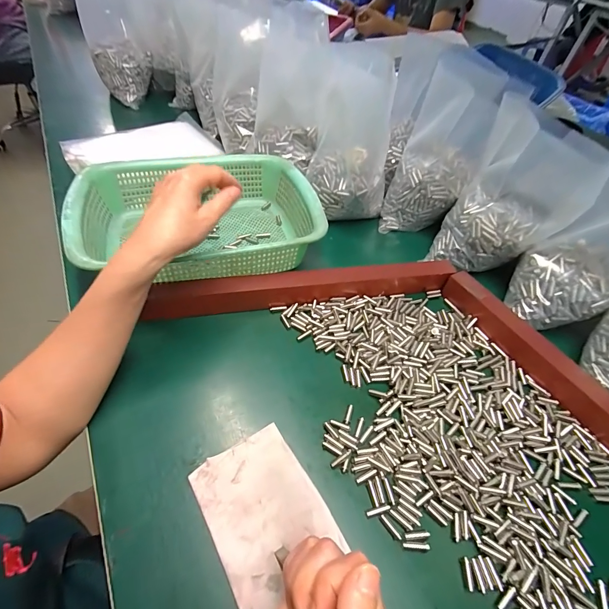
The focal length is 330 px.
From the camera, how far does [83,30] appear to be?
122.2 centimetres

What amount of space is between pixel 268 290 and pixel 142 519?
24.6 centimetres

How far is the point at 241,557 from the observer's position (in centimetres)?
25.2

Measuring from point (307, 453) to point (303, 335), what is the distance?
133mm

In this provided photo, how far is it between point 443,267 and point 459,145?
217 millimetres

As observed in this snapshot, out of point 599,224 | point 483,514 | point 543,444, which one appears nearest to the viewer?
point 483,514

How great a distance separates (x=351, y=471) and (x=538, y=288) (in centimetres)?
31.1

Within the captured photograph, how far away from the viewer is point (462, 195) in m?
0.488

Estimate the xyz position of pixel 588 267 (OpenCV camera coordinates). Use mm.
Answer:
(348, -46, 405)

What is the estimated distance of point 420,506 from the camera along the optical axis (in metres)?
0.286

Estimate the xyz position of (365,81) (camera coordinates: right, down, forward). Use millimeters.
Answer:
(78, -286, 424)

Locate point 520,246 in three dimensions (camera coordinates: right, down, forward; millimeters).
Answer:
(275, -75, 421)

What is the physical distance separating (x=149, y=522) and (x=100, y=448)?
0.082 m

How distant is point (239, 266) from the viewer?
15.90 inches

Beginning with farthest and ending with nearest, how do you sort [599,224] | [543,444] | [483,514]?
1. [599,224]
2. [543,444]
3. [483,514]

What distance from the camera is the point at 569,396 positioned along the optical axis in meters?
0.353

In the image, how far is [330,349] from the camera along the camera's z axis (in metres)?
0.385

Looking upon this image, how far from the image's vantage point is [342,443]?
313 millimetres

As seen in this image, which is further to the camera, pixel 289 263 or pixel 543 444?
pixel 289 263

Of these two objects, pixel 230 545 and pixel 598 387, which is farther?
pixel 598 387

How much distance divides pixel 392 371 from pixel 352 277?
12.7 centimetres

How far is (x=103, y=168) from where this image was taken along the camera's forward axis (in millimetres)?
448
